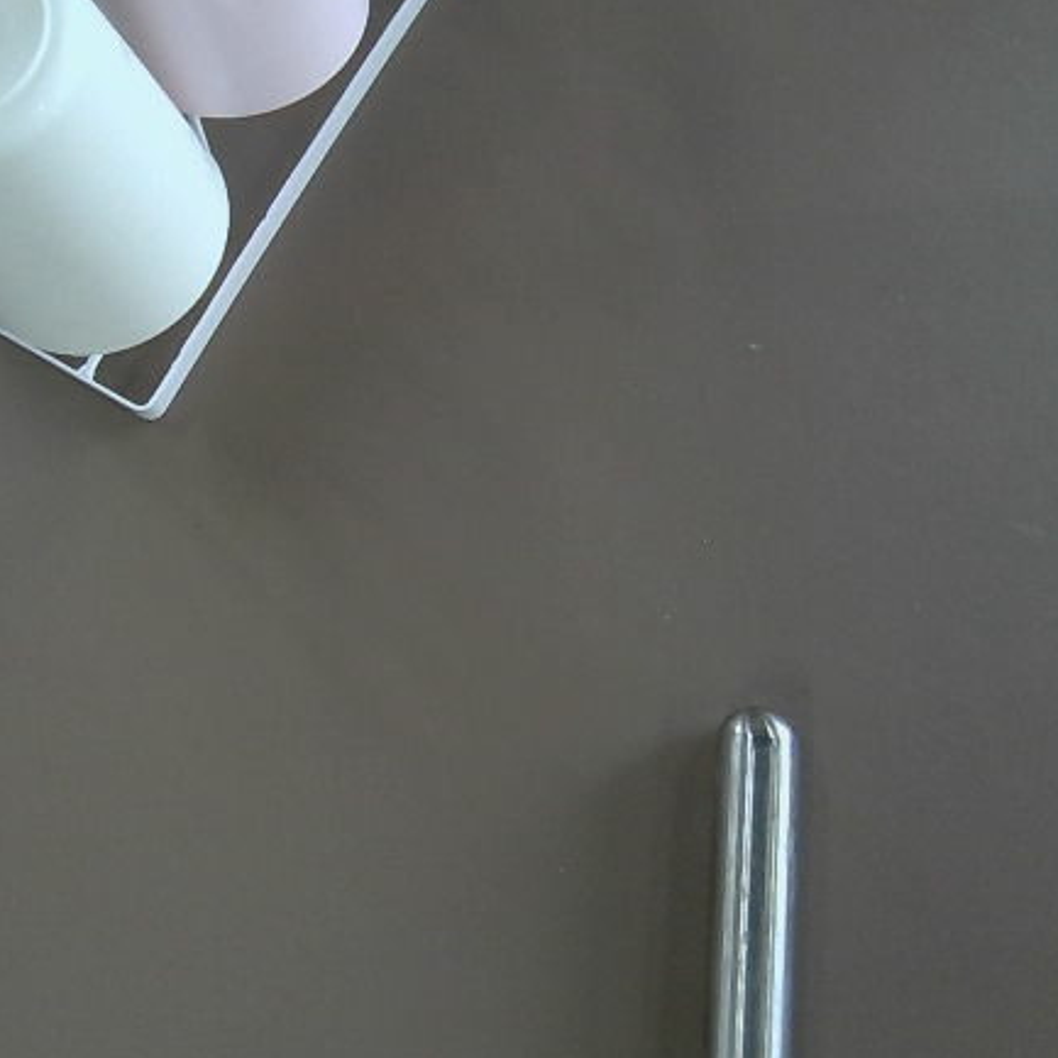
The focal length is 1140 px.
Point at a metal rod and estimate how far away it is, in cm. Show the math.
Pixel: (756, 866)
Opposite edges: (717, 897), (792, 899)
Span in the image = √((792 - 717)² + (899 - 897)²) = 75 px
Real span ≈ 2.2 cm
Depth = focal length × real span / span in the image = 1140 × 2.2 / 75 = 33.4 cm
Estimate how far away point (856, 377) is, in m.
0.377
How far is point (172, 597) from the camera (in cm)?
37.6
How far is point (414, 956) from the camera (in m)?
0.355
